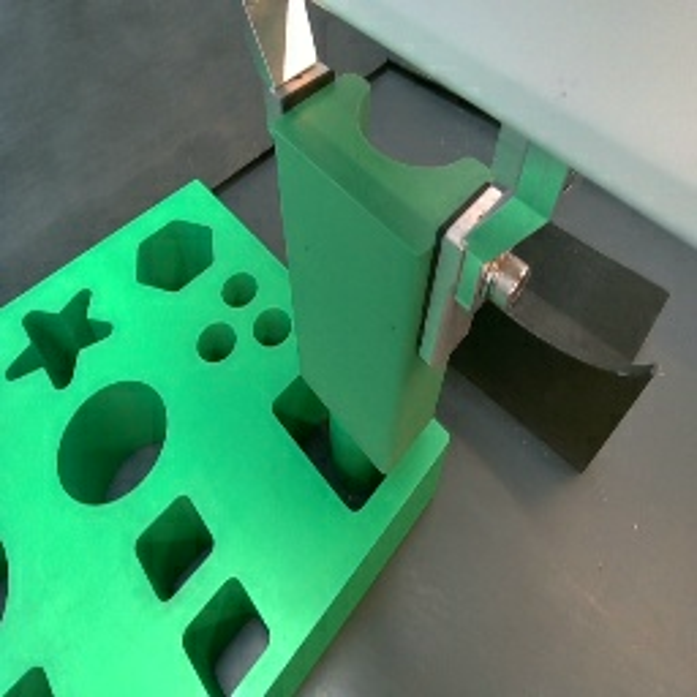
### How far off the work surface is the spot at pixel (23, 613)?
0.05 metres

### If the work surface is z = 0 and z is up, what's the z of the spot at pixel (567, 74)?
0.20 metres

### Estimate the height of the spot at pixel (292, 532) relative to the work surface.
0.05 metres

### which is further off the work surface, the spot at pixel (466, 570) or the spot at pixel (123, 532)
the spot at pixel (123, 532)

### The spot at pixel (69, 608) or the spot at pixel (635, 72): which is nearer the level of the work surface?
the spot at pixel (69, 608)

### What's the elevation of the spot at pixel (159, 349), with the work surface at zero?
0.05 metres

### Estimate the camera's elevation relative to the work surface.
0.23 metres

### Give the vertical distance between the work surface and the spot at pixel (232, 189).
0.00 metres

